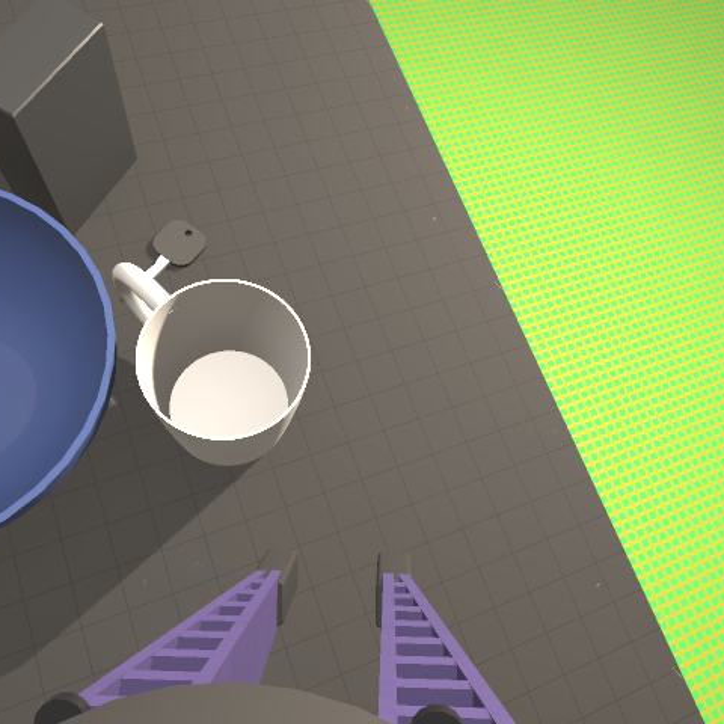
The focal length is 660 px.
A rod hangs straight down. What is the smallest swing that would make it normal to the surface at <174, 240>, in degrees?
0
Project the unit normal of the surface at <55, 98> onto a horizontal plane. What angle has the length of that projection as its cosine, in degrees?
0
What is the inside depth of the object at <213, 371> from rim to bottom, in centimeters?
7.3
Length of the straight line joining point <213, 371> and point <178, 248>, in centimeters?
7.5
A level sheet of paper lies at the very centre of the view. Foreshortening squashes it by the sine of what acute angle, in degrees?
68
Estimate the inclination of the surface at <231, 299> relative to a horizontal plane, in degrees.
88
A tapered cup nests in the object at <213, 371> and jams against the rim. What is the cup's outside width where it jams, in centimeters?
6.8
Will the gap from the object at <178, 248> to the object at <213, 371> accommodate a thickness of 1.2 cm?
Yes.
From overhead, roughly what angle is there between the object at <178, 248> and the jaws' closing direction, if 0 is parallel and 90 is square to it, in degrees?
57
